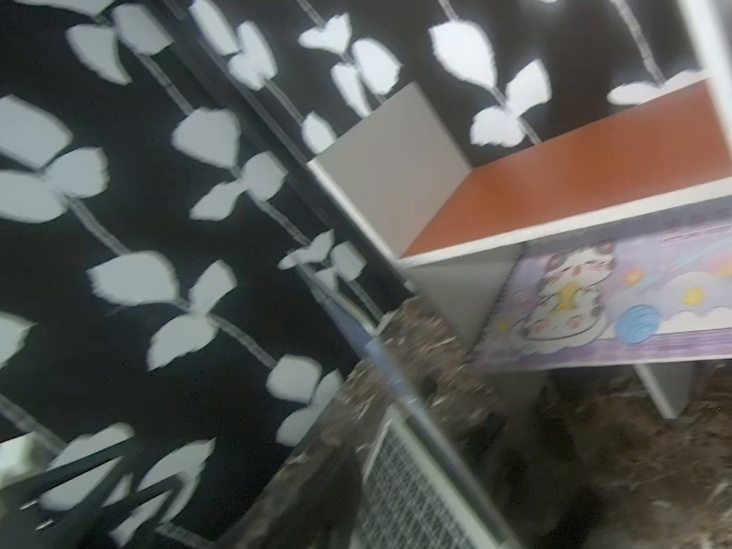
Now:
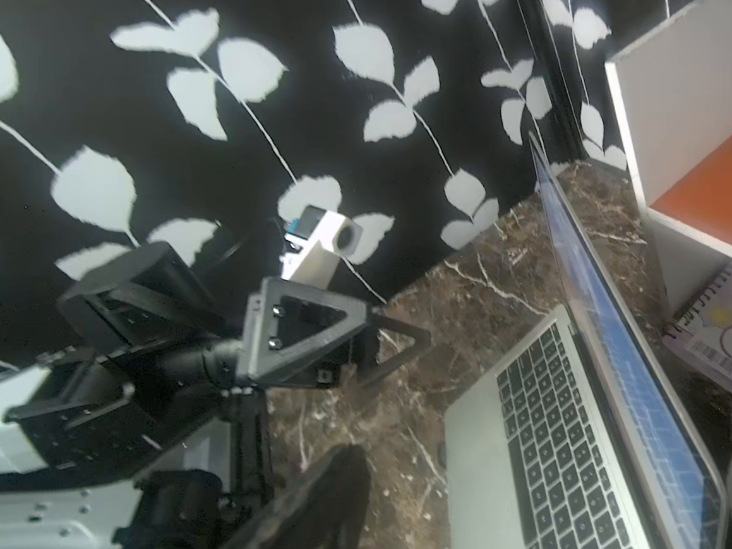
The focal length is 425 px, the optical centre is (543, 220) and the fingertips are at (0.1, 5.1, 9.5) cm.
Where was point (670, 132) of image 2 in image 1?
[396, 199]
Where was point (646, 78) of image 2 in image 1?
[352, 166]
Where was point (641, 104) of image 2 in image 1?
[359, 186]
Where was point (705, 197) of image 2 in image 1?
[440, 230]
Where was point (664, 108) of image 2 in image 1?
[381, 183]
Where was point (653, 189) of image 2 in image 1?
[399, 245]
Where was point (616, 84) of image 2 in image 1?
[326, 178]
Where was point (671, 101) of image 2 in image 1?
[384, 178]
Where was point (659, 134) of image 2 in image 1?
[387, 204]
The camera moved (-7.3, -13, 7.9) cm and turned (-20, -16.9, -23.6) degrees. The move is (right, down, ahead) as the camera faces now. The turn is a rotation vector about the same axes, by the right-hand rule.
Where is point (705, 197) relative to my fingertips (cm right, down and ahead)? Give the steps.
Same point in image 1: (440, 230)
Lens distortion: small
Without the rotation = (440, 230) rotated by (20, 16.9, 23.6) degrees = (599, 63)
Parallax in y = 63 - 197 = -134 px
Pixels from centre = 63 - 220 = -157 px
Depth = (focal length × move down - pixels from centre × move ahead) / parallax = (425 × (-13) - (-157) × 7.9) / (-134) = (-5525 - (-1240.3)) / (-134) = -4284.7 / (-134) = 32.0 cm
Right of the camera = (x - centre x) × depth / focal length = (705 - 543) × 32.0 / 425 = 12.2 cm
Down from the camera = (y - centre y) × depth / focal length = (197 - 220) × 32.0 / 425 = -1.7 cm
Offset = (right, down, depth) - fingertips = (12.2, -1.7, 32.0) - (0.1, 5.1, 9.5) = (12.1, -6.8, 22.5) cm
Between the fingers? no
